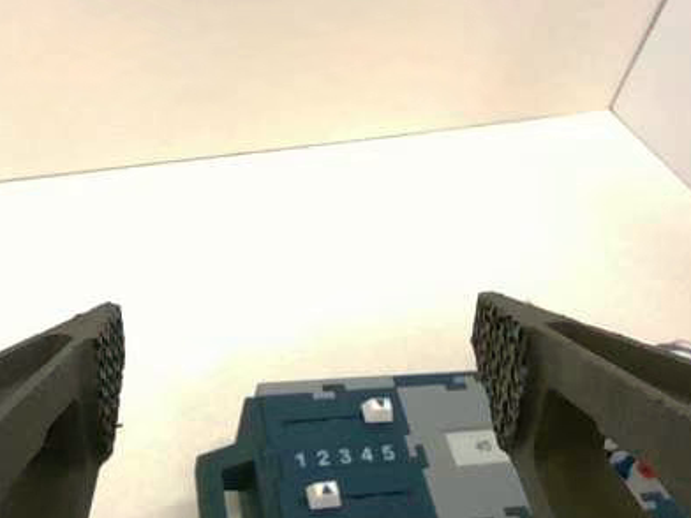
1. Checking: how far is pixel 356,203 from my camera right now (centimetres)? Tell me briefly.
It's roughly 81.7cm from the lens.
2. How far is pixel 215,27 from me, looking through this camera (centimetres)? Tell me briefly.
Depth: 70.4cm.
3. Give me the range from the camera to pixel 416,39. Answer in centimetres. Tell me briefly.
It's about 81.6cm away.
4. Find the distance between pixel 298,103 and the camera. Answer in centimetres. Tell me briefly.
Depth: 81.4cm.
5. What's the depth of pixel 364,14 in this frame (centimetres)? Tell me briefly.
Its depth is about 76.4cm.
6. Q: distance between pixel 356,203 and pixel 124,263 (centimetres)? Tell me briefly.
25.7cm
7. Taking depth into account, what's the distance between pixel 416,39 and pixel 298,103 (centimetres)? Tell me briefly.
Just about 14.3cm.
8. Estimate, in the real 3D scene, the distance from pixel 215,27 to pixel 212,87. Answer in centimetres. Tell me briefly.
My estimate is 6.8cm.
